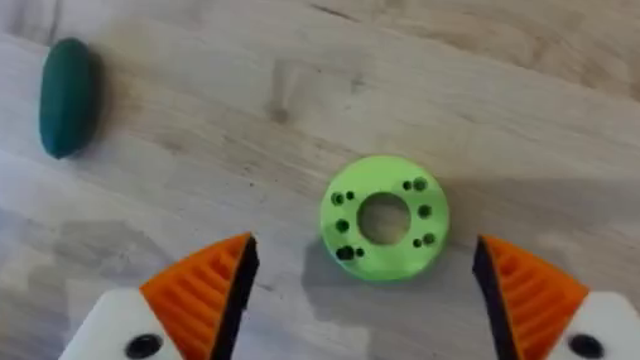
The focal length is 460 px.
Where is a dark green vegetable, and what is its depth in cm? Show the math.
Pixel: (71, 71)
Edges: (66, 155), (75, 39)
Apparent size = √((75 − 66)² + (155 − 39)²) = 116 px
True size ≈ 8.6 cm
Distance from the camera = focal length × true size / apparent size = 460 × 8.6 / 116 = 34.1 cm
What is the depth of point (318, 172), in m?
0.342
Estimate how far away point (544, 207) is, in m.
0.325
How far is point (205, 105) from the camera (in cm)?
35.1
